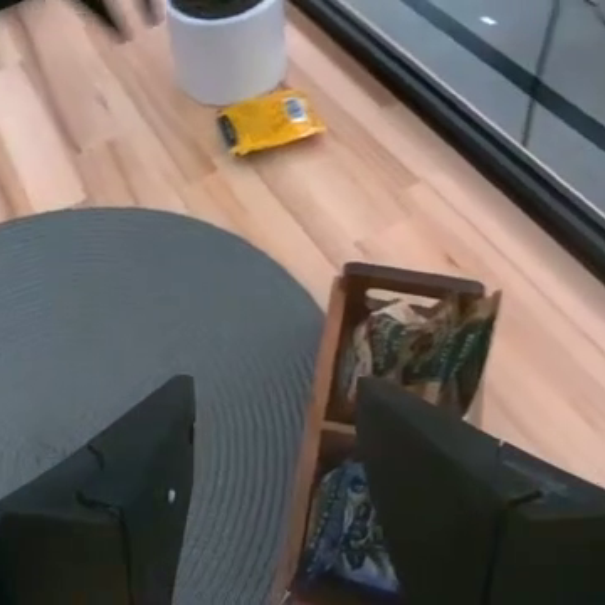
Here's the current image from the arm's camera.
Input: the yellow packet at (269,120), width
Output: Roughly 7.2cm.
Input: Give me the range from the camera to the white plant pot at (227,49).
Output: It's about 40.6cm away.
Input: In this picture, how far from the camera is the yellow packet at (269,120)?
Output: Estimated at 42.3cm.
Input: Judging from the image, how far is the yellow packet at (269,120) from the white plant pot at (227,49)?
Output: I get 6.0cm.
